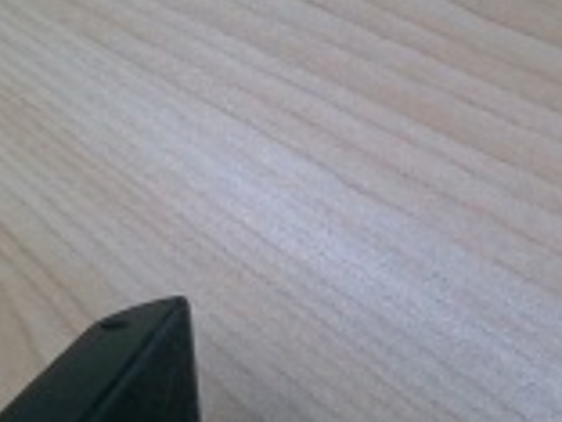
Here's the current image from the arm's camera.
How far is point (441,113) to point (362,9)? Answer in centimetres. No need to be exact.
About 3 cm, straight-line.
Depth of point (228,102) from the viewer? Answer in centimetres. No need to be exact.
It's roughly 14 cm from the lens.
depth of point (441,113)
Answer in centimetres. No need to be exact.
I'd say 13 cm.
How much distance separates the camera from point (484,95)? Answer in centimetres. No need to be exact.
13 cm.
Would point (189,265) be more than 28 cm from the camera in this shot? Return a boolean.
false
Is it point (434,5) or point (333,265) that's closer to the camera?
Point (333,265) is closer to the camera.
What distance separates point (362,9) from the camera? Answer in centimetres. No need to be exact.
Roughly 15 cm.
